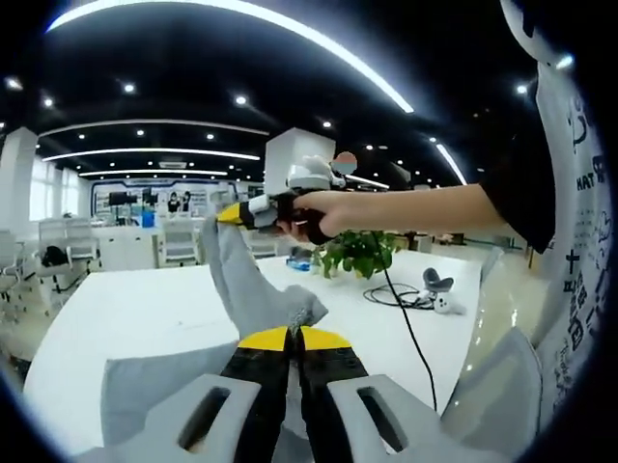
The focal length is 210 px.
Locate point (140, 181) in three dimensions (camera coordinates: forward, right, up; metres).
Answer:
(4.356, -4.677, 1.532)

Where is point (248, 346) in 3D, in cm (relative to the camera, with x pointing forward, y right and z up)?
(8.4, -2.6, -5.3)

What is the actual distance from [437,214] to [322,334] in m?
0.231

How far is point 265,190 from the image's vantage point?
14.400 feet

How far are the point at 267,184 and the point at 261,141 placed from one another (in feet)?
4.310

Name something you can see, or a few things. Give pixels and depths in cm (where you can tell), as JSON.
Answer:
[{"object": "potted green plant", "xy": [362, 256], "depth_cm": 82.0}, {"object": "white table", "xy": [126, 309]}, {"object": "black cable", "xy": [401, 295]}, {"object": "white controller", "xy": [441, 303], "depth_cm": 58.8}, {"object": "grey towel", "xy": [242, 289]}]

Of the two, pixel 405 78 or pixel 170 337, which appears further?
pixel 405 78

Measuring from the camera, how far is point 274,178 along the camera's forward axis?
4.067 meters

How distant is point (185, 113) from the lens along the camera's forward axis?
9.160 feet

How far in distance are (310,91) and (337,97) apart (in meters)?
0.453

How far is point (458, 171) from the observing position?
169.31 inches

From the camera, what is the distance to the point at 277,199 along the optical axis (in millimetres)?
298

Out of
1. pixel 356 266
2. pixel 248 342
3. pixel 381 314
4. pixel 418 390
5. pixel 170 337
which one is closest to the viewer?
pixel 248 342

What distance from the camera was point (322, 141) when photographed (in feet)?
12.690

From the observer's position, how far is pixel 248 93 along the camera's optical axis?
2.571 meters

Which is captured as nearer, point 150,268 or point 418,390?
point 418,390

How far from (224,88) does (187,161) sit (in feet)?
11.542

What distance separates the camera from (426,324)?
0.522 m
